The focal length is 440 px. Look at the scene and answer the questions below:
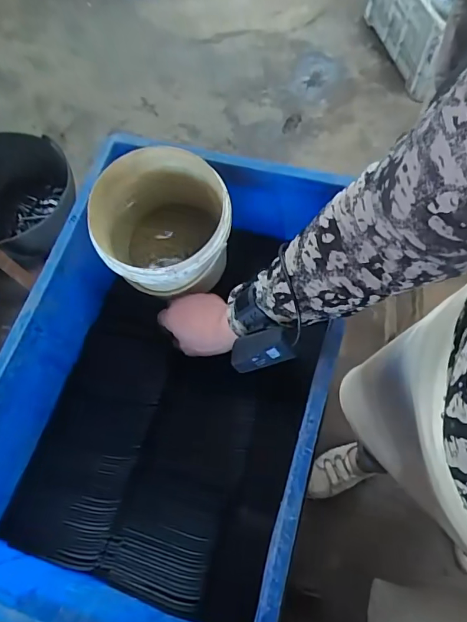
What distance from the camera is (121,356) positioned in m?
0.60

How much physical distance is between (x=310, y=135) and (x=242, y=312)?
1.33 m

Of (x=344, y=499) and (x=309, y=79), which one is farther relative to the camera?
(x=309, y=79)

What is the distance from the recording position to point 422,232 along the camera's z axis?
24.5 centimetres

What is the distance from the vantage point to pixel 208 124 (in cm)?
163.5

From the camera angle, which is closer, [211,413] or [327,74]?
[211,413]

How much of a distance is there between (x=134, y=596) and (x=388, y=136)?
1.57 metres

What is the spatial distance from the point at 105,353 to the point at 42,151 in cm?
99.6

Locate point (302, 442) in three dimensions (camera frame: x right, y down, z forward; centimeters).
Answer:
(6.3, 12.0, 40.0)

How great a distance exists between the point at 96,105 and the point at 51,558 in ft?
5.18

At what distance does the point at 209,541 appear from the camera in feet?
1.64

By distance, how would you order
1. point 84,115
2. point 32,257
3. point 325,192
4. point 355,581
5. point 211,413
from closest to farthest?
point 325,192
point 211,413
point 355,581
point 32,257
point 84,115

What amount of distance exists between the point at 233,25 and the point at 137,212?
66.54 inches

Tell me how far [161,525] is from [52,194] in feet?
4.08

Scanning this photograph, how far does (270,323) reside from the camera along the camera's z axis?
1.401ft

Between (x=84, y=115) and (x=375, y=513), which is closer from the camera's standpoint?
(x=375, y=513)

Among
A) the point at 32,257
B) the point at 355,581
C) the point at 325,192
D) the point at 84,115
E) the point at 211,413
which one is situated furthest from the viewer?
the point at 84,115

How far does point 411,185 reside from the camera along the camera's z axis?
23.2cm

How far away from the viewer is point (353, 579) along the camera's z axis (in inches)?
40.35

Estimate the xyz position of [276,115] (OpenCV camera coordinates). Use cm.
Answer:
(16.1, -73.7, 164.1)

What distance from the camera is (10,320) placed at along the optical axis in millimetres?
1357

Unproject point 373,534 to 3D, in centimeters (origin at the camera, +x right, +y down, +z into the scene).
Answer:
(34.2, 54.7, 106.6)

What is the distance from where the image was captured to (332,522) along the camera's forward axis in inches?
43.29
